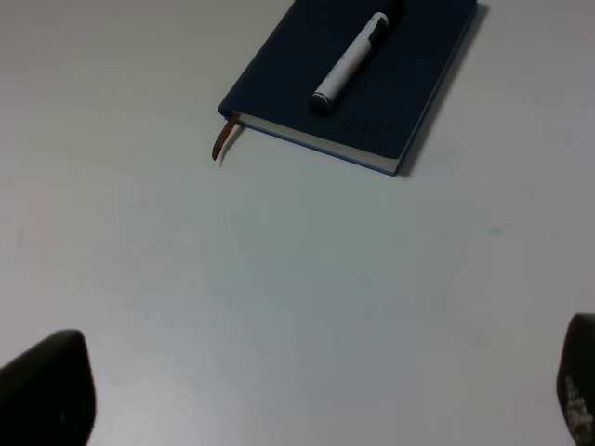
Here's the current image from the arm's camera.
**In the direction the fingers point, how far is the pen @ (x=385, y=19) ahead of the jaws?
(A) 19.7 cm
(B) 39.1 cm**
B

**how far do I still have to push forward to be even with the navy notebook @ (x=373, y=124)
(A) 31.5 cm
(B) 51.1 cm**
A

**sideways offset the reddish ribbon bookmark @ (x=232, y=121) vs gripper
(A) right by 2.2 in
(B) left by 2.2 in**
B

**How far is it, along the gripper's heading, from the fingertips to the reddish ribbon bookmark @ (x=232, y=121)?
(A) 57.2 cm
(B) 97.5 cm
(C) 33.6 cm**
C

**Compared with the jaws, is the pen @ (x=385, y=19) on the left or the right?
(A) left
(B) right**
B

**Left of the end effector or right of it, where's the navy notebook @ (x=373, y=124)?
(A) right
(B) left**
A

